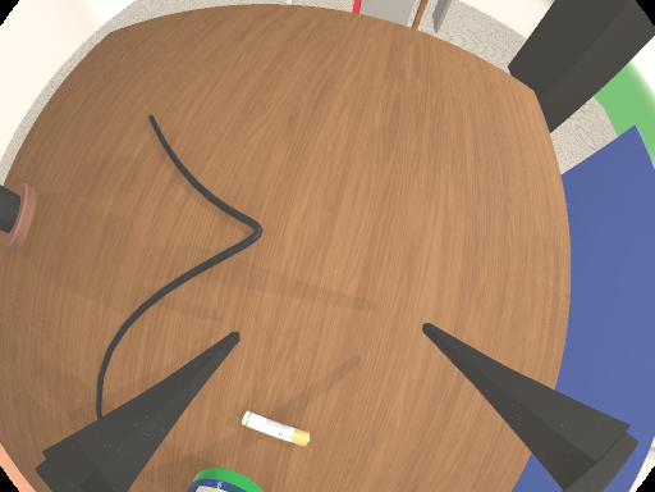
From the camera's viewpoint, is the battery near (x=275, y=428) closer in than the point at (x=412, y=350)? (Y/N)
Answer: Y
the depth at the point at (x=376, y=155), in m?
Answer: About 0.182 meters
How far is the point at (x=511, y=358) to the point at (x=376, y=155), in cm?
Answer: About 20.4 centimeters
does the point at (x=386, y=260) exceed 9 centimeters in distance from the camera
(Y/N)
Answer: Y
